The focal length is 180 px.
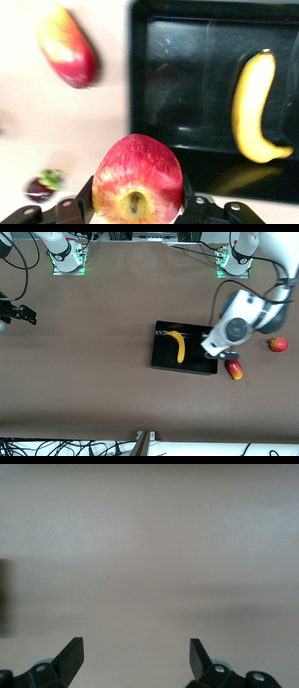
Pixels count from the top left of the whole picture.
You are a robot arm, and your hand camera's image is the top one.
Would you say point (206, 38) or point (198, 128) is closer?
point (206, 38)

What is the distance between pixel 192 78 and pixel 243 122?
4.02 inches

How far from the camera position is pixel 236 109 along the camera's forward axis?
0.279 metres

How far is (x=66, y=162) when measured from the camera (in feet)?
1.302

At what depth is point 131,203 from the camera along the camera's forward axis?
13.1cm

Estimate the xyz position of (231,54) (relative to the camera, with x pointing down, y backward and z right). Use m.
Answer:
(-0.089, -0.271, 0.121)

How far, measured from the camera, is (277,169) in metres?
0.307

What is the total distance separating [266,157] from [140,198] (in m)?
0.263

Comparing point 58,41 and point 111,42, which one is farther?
point 111,42

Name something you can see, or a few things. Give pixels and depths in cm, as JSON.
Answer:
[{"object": "tray", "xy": [138, 70], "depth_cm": 24.1}, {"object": "red apple", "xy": [138, 182], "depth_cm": 12.4}]

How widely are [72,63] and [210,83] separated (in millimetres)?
210

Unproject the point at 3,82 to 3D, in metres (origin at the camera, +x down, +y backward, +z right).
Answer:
(-0.059, -0.331, -0.271)

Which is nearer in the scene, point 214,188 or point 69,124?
point 214,188

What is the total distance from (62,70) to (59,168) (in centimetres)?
25.2

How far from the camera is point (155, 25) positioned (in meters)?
0.266

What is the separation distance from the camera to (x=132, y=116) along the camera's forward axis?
0.233 meters

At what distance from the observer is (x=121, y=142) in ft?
0.514

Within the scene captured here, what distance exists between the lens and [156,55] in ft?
0.930
